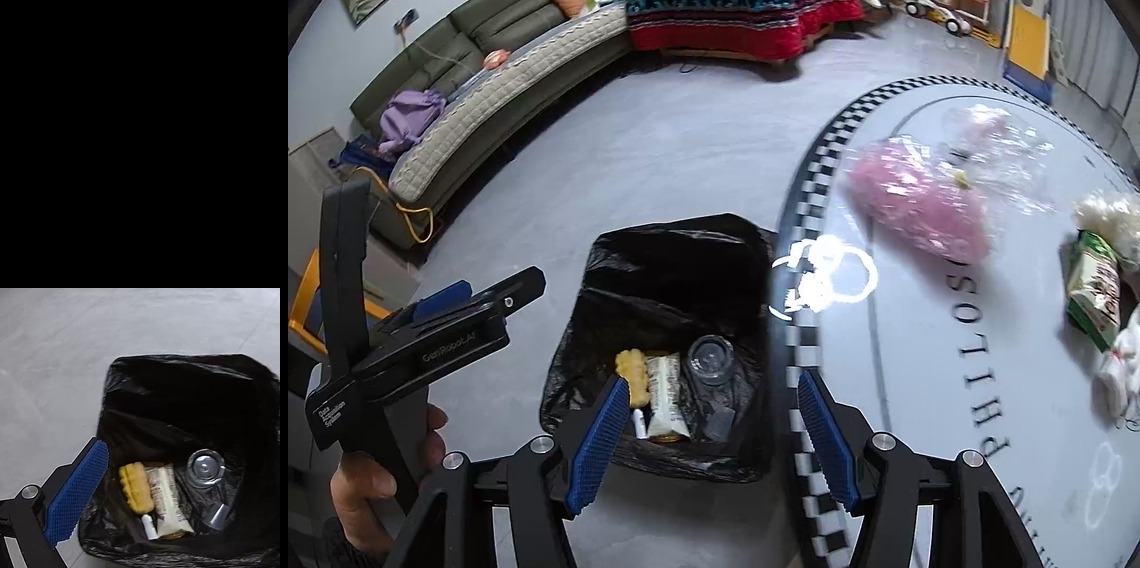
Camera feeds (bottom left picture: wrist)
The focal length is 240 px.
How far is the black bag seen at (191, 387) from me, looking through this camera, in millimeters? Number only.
437
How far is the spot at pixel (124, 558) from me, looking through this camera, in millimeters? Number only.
312
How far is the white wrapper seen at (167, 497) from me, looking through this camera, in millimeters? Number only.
494
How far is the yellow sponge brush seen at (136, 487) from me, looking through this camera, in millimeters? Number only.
496
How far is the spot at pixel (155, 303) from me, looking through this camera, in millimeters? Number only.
783
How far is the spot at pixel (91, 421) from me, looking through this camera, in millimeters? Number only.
635
